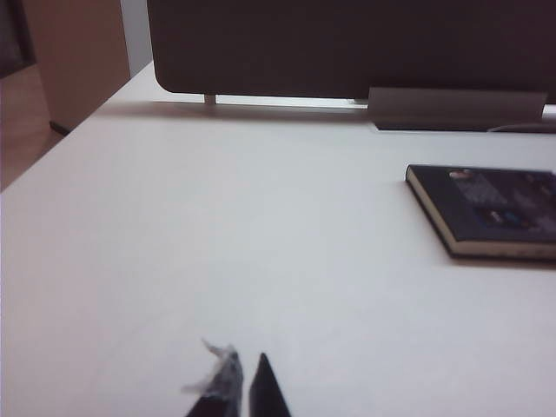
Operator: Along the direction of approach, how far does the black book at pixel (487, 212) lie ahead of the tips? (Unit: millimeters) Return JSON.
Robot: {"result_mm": 308}
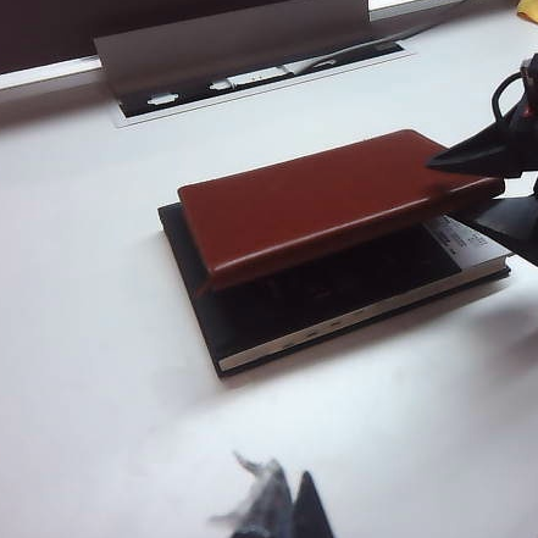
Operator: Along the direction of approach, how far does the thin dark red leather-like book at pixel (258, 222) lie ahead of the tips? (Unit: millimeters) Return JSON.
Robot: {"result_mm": 308}
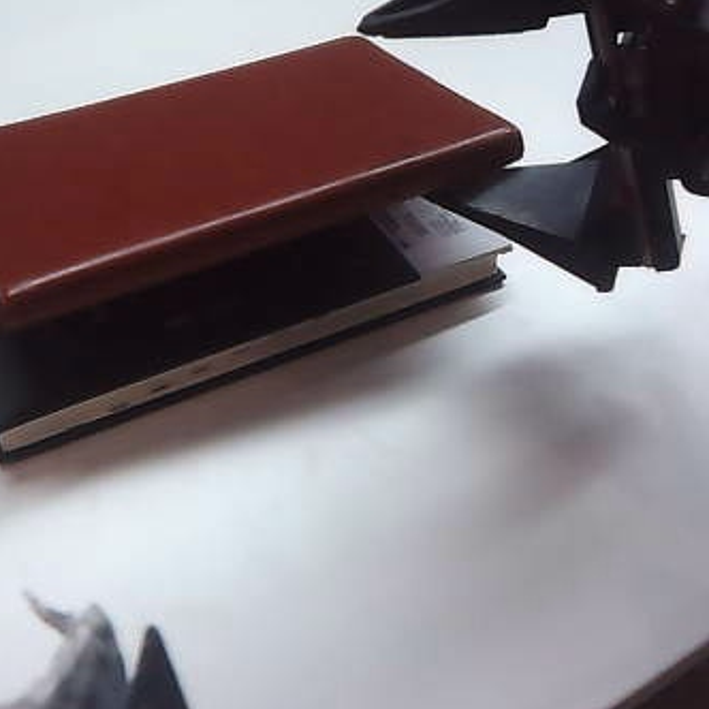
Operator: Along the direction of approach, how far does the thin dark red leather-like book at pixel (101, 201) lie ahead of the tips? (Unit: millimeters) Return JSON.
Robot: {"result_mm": 310}
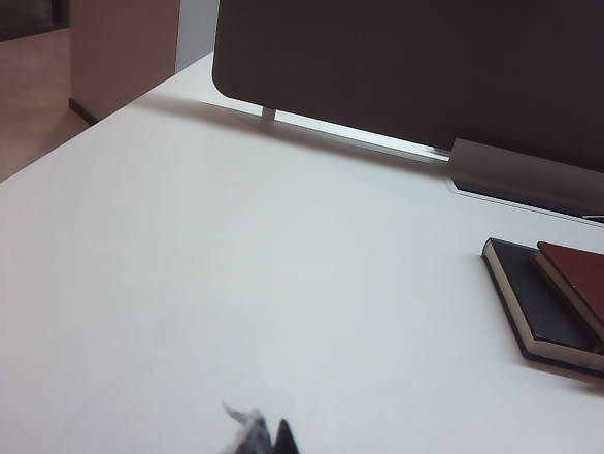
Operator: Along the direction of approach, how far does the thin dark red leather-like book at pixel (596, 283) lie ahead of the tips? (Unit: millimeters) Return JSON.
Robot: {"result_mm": 305}
